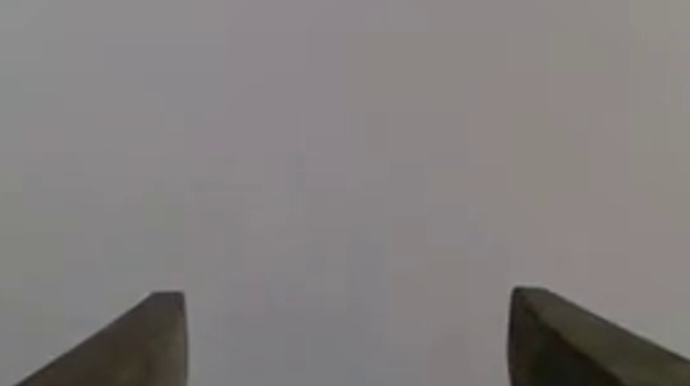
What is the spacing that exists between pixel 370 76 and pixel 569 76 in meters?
0.049

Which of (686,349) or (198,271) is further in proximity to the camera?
(686,349)

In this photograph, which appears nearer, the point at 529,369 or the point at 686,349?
the point at 529,369

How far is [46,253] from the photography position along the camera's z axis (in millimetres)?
142

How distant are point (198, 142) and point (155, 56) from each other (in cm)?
1.9

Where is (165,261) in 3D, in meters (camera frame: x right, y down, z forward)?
(-0.033, 0.013, 0.149)

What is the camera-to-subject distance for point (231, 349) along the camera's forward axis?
0.148 metres

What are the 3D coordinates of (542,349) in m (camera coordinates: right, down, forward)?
(0.023, 0.018, 0.098)

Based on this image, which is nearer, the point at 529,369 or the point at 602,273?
the point at 529,369

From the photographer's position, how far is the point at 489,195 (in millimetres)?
176

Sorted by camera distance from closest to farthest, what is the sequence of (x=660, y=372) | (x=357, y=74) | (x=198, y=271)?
(x=660, y=372), (x=198, y=271), (x=357, y=74)

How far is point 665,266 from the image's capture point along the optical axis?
0.185 meters

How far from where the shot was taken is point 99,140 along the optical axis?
0.151m

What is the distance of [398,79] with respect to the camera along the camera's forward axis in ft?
0.578

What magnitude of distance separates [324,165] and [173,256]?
3.6 cm

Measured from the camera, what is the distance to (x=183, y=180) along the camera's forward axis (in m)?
0.154

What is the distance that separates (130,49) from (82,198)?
0.104 ft

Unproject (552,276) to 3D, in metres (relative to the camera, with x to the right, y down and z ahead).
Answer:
(0.042, 0.017, 0.175)

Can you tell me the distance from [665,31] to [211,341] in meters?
0.133

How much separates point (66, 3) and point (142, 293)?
0.059m

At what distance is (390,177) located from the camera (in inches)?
6.65

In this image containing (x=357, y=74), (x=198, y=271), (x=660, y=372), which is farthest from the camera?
(x=357, y=74)

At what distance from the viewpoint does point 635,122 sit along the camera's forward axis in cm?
19.4
